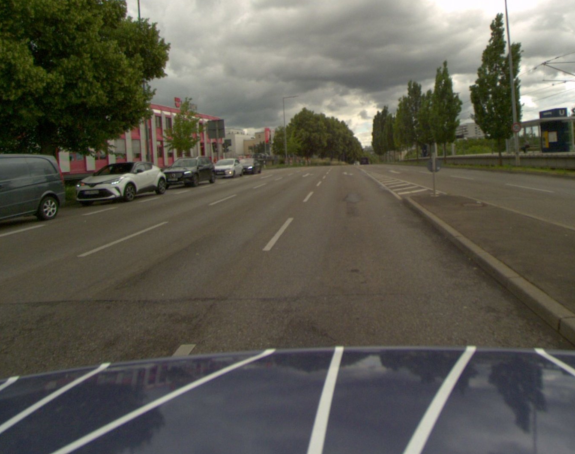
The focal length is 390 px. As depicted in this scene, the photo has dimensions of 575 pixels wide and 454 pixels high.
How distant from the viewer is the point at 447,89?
33.0 meters

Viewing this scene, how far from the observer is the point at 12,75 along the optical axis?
12713mm

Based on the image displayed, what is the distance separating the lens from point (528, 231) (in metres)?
6.54

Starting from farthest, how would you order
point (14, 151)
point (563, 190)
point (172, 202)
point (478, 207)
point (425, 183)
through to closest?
point (14, 151) → point (425, 183) → point (172, 202) → point (563, 190) → point (478, 207)

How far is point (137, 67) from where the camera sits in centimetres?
1632

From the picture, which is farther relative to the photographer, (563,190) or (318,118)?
(318,118)

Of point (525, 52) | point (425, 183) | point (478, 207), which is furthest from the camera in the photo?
point (525, 52)

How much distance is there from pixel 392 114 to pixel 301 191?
49.5 meters

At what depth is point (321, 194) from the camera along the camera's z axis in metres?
15.3

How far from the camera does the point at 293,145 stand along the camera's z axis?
66.6m

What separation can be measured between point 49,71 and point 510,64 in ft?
82.1

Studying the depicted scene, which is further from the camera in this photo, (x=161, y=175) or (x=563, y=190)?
(x=161, y=175)

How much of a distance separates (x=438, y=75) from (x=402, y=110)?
15916mm

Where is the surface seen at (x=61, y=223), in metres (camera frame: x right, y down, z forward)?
(-5.98, -0.21, 11.75)

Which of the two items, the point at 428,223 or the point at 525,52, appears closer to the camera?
the point at 428,223

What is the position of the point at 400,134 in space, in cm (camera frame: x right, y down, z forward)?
(1567, -1237, 5012)

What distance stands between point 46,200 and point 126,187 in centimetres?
357

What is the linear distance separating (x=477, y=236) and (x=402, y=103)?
156 ft

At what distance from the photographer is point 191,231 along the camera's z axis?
9.24 metres

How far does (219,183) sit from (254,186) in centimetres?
537

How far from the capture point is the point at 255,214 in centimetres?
1097

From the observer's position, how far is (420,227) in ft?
26.3

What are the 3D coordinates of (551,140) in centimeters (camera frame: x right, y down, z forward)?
(2181, -682, 2868)
